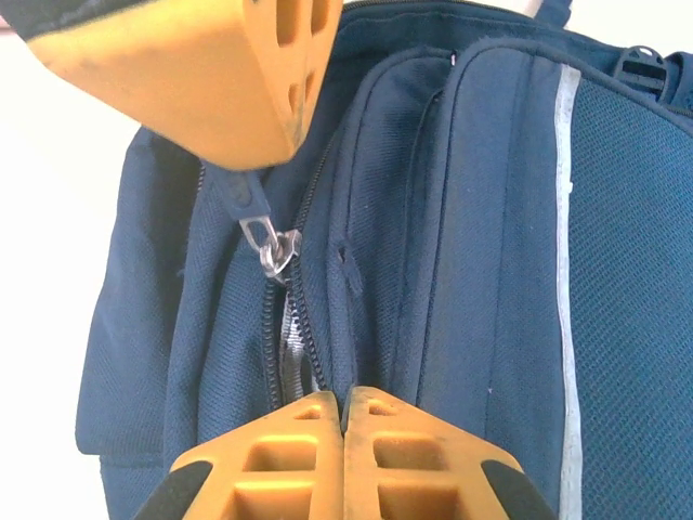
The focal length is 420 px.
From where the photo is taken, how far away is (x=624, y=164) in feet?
0.50

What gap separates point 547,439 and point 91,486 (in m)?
0.16

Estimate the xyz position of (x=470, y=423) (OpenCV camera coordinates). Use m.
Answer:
(0.033, 0.044, 0.113)

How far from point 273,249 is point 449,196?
5.4cm

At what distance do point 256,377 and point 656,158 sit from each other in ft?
0.53

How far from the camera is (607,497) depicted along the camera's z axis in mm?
114

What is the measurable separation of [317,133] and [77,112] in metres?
0.13

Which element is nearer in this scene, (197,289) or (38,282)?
(197,289)

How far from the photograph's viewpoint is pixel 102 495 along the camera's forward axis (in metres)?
0.15

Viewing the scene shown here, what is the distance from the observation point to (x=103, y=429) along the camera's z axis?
123mm

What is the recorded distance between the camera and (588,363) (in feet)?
0.41

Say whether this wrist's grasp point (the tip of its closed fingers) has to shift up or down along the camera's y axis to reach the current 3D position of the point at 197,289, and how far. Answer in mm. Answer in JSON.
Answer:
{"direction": "up", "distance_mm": 28}

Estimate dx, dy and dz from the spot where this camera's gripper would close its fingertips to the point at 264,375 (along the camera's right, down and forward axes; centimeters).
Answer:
(-2.2, -0.6, 1.2)

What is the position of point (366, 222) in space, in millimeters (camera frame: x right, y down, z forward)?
(5, -10, 121)

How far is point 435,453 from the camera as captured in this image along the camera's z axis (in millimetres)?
70

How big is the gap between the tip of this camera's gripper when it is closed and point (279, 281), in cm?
3.8

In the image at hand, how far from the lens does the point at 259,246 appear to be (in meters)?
0.11

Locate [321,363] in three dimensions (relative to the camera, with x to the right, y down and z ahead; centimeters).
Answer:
(-0.7, 2.5, 10.3)

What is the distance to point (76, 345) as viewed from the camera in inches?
6.49

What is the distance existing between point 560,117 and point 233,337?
13.6 centimetres

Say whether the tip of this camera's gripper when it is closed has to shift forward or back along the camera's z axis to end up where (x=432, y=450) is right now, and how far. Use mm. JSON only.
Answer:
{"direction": "back", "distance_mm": 22}

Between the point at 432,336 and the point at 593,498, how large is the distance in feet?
0.21

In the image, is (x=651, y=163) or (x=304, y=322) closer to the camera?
(x=304, y=322)

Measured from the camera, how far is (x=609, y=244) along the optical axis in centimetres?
13.9

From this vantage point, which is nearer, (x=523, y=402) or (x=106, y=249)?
(x=523, y=402)
